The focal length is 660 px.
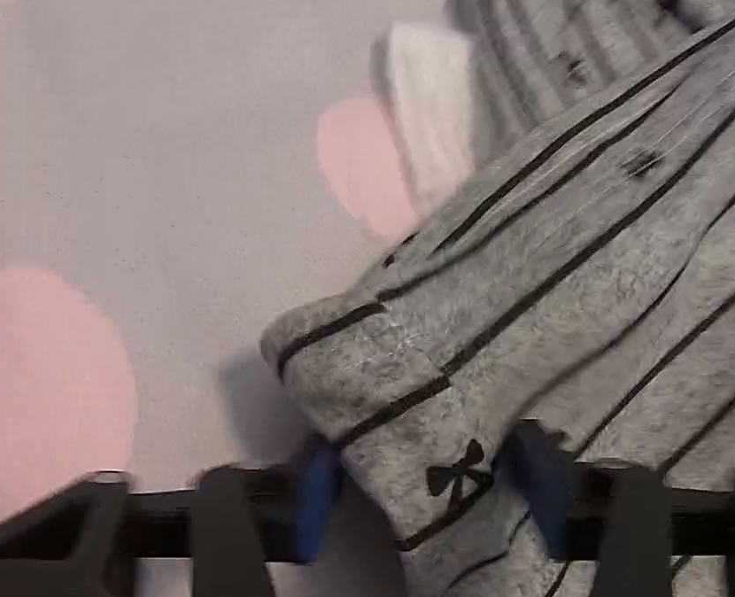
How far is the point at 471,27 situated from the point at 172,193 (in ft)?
0.48

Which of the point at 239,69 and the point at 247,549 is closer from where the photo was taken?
the point at 247,549

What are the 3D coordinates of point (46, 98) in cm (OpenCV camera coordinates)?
(-10.6, -6.3, 19.1)

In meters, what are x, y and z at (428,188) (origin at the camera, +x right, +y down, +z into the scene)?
(0.020, -0.037, 0.224)

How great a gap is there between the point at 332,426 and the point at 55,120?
0.13 meters

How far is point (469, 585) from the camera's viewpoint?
14.8cm

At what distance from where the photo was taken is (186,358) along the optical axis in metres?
0.18

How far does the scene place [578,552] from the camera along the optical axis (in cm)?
9.7

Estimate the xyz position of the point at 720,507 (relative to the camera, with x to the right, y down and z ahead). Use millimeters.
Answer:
(52, 32, 87)

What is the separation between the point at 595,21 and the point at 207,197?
18.9cm

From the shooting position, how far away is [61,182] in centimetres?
18.5

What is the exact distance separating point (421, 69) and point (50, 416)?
0.17 metres

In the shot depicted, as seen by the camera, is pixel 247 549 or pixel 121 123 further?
pixel 121 123

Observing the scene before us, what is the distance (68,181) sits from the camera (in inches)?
7.32

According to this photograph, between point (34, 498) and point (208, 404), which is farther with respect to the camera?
point (208, 404)

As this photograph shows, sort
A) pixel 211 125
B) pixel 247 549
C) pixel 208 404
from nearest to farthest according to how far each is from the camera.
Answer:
pixel 247 549
pixel 208 404
pixel 211 125

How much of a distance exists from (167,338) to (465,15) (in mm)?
184

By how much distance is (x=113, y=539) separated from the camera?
0.08 m

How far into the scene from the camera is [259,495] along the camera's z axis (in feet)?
0.34

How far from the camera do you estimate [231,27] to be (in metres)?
0.23

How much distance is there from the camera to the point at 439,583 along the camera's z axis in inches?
5.70

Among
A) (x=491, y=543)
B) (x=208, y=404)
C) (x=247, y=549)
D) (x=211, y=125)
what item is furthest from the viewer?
(x=211, y=125)
